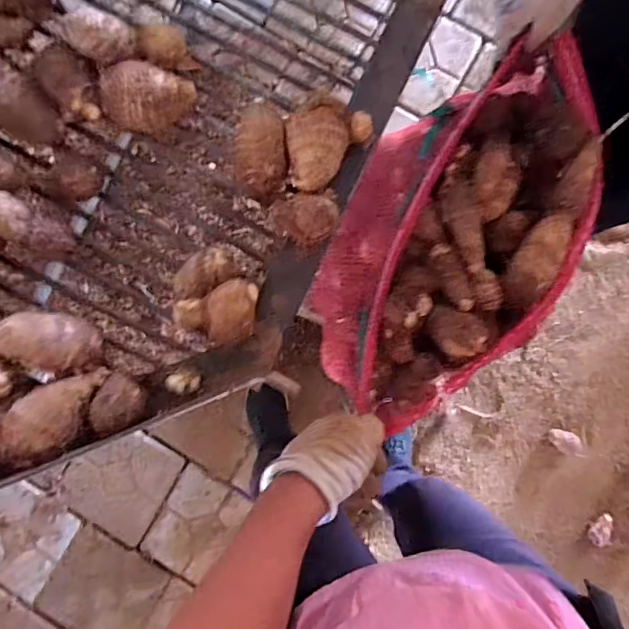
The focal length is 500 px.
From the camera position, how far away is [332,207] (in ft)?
1.251

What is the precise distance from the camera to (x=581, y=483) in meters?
1.246

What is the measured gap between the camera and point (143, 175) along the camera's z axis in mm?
415

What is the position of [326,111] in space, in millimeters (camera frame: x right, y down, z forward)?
(8, -150, 369)

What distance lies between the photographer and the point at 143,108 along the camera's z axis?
14.77 inches

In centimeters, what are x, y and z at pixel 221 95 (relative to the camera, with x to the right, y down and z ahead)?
(-7.6, -18.0, 41.3)

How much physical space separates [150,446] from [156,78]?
102.9 centimetres

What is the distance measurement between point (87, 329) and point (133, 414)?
0.075 m

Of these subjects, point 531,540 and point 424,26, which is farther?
point 531,540

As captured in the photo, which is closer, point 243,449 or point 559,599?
point 559,599

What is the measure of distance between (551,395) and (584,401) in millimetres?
98

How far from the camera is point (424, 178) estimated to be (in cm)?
50.4

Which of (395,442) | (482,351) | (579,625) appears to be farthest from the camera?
(395,442)

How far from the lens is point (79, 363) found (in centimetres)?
38.0

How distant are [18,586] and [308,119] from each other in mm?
1384

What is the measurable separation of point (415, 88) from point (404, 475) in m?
0.951

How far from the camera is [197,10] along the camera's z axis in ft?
1.359

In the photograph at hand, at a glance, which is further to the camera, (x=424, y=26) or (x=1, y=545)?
(x=1, y=545)

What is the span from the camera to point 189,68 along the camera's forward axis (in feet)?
1.322

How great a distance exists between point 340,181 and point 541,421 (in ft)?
3.531

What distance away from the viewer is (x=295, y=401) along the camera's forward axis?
1227 millimetres

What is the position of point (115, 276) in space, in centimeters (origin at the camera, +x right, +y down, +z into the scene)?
(-16.7, -3.2, 42.2)

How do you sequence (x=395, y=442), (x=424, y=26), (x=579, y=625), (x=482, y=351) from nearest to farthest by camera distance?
(x=579, y=625)
(x=424, y=26)
(x=482, y=351)
(x=395, y=442)
